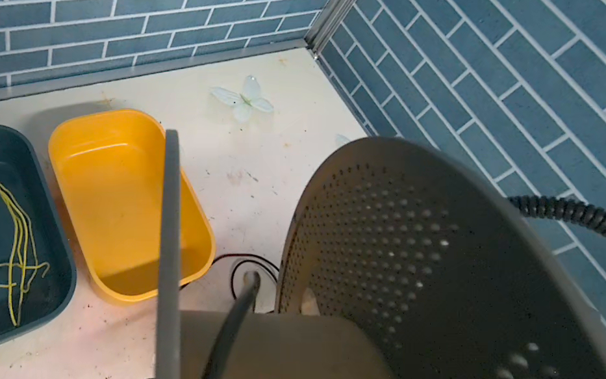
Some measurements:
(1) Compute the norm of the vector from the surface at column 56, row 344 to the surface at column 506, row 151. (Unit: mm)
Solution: around 722 millimetres
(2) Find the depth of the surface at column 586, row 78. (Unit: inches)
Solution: around 28.8 inches
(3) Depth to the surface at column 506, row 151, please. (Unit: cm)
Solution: around 82.2 centimetres
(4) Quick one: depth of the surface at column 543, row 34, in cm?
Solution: around 74.8 centimetres
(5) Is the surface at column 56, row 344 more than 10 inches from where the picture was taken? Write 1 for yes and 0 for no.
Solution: 1
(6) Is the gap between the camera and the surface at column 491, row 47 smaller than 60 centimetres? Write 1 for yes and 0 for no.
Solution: 0
